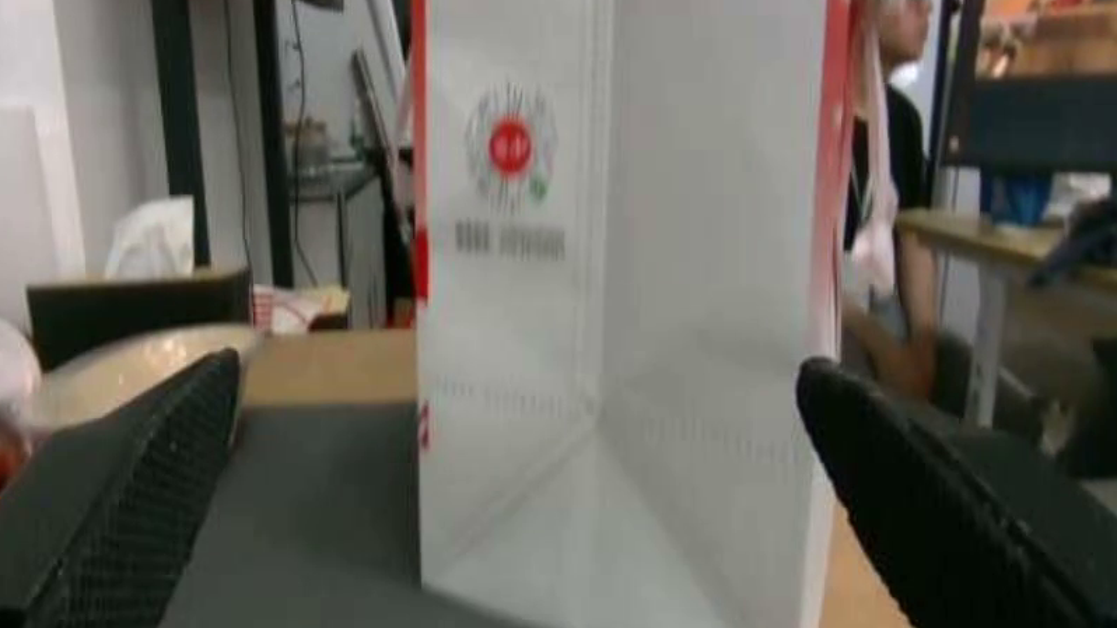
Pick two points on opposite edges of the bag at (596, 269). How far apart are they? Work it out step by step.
True span ≈ 18.0 cm
Edges: (428, 264), (833, 278)
Span in pixels = √((833 − 428)² + (278 − 264)²) = 405 px
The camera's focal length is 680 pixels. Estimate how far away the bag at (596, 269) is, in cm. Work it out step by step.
Depth = focal length × true span / span in pixels = 680 × 18.0 / 405 = 30.2 cm
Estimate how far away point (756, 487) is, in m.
0.28
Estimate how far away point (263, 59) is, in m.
1.42
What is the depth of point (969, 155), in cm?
116.8
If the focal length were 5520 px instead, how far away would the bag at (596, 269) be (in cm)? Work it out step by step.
Depth = focal length × true span / span in pixels = 5520 × 18.0 / 405 = 245.3 cm
